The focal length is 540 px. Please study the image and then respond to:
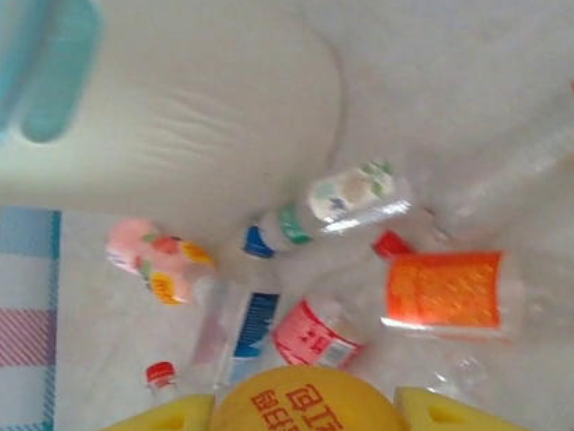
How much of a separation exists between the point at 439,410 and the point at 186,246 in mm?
503

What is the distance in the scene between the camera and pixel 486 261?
337 millimetres

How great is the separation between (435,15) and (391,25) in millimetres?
43

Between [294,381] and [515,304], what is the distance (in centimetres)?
27.3

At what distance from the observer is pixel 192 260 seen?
1.819 feet

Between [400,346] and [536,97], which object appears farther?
[400,346]

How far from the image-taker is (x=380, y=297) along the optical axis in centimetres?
44.3

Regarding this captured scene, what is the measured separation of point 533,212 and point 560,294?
0.193 feet

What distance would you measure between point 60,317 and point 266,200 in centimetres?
50.1

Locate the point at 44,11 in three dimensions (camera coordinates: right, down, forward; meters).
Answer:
(-0.127, -0.107, 0.285)

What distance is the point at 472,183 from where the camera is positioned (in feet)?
1.183

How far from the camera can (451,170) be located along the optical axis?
0.375m

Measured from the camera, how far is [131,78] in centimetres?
33.8

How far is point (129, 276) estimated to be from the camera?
2.343 ft

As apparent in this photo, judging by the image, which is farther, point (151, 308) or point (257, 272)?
point (151, 308)

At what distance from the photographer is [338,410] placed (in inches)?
3.10

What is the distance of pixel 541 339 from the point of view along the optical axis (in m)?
0.353

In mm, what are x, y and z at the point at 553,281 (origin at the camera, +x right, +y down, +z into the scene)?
(177, 44, 355)

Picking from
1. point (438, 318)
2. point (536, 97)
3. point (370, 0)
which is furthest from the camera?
point (370, 0)

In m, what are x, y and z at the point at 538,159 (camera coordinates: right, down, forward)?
(0.159, -0.035, 0.338)

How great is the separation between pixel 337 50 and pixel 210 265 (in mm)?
250

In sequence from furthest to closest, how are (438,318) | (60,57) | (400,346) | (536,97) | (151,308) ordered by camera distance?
(151,308)
(400,346)
(536,97)
(438,318)
(60,57)

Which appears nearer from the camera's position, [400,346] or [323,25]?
[400,346]
